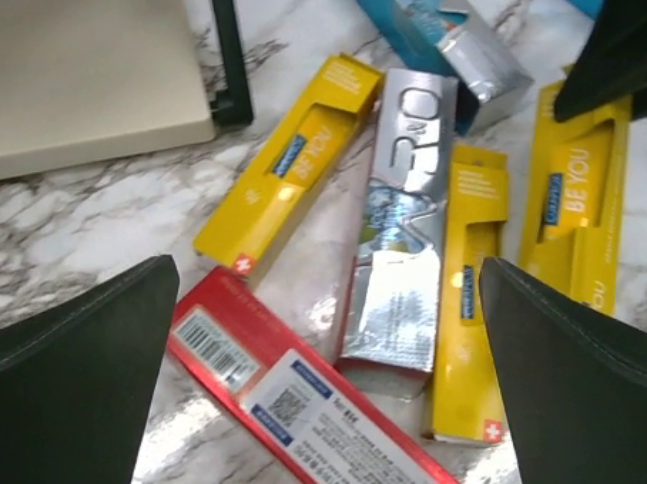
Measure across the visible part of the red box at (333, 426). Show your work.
True span ≈ 4.6 cm
Opposite edges: (292, 472), (362, 395)
Apparent span = √((362 - 292)² + (472 - 395)²) = 104 px
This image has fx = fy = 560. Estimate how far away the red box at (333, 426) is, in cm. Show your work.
Distance from the camera = focal length · true span / apparent span = 560 · 4.6 / 104 = 24.8 cm
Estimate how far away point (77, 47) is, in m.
0.35
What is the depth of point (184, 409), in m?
0.29
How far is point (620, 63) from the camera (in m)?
0.28
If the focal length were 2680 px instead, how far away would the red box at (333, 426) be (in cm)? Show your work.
Distance from the camera = focal length · true span / apparent span = 2680 · 4.6 / 104 = 118.5 cm
